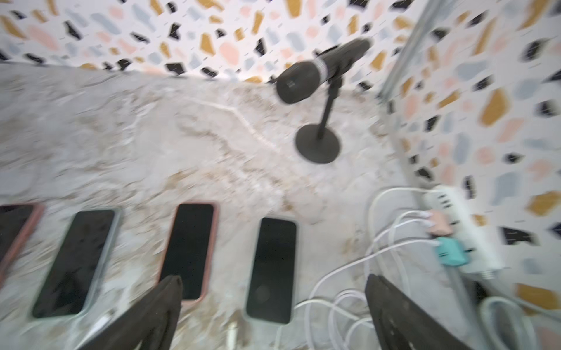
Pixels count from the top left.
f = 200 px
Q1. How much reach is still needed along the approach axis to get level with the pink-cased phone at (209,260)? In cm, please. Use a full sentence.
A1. Projected onto the approach axis, the distance from the fingertips to the pink-cased phone at (209,260) comes to 16.0 centimetres.

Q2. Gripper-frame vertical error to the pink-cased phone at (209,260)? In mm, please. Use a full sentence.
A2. The up/down offset of the pink-cased phone at (209,260) from the tool axis, in the gripper's own frame, is 168 millimetres down.

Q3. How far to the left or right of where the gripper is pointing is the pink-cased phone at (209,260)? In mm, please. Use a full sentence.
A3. The left/right gap between the gripper fingers and the pink-cased phone at (209,260) measures 109 millimetres to the left.

